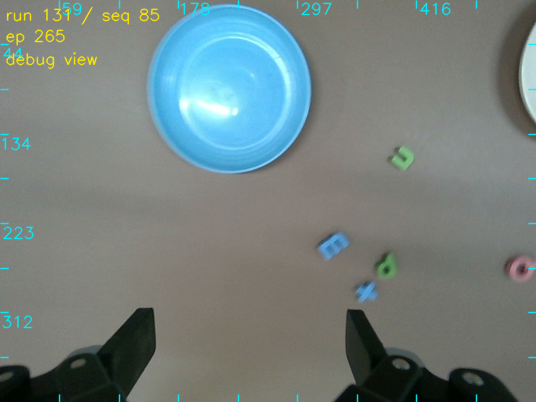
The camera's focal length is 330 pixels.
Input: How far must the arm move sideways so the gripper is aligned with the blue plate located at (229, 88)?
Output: 4.3 cm left.
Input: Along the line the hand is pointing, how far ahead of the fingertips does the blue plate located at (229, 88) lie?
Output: 26.8 cm.
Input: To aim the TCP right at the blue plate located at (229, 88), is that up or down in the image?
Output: Up.
